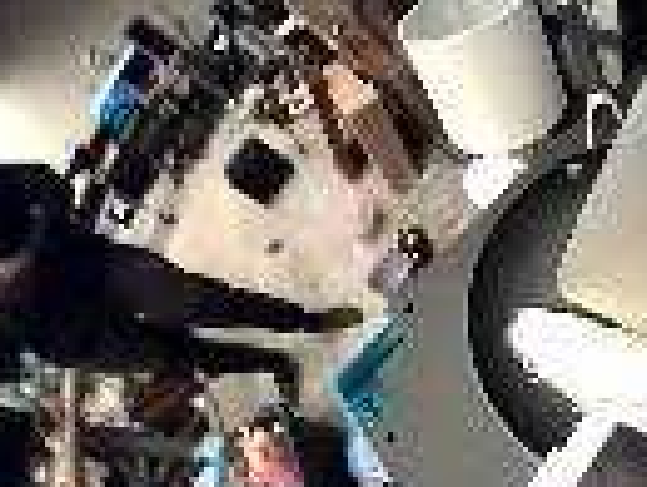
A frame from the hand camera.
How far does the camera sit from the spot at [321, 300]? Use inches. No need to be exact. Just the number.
78

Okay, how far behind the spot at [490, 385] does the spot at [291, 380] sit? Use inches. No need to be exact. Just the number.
64

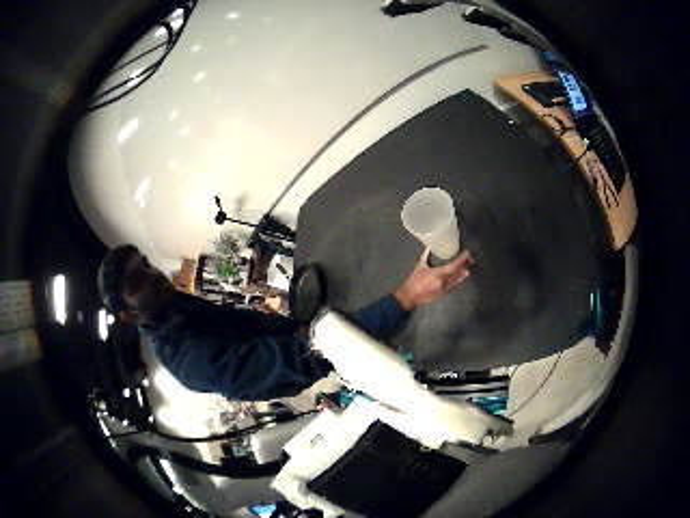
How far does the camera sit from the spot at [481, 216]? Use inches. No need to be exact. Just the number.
13

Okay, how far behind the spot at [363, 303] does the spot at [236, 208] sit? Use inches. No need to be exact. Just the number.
21

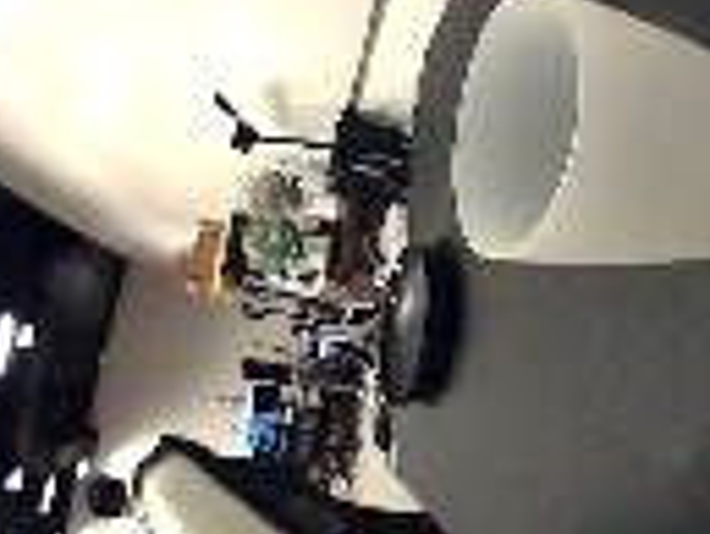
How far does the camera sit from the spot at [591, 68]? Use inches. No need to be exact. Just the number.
4

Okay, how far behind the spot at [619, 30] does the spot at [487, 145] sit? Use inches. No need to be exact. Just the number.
3

